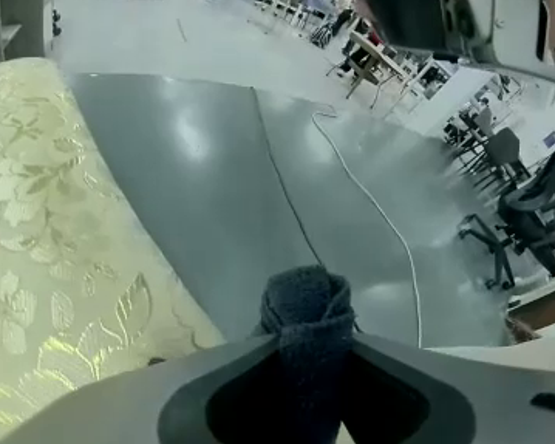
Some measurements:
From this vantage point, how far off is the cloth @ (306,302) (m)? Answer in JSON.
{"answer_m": 0.09}
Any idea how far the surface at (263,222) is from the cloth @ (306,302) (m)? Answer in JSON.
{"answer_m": 0.61}
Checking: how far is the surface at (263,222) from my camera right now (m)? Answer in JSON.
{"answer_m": 0.70}
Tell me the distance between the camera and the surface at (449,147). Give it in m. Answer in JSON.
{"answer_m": 2.86}
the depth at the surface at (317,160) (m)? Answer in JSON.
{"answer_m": 1.01}
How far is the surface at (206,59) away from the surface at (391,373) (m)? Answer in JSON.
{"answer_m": 2.35}
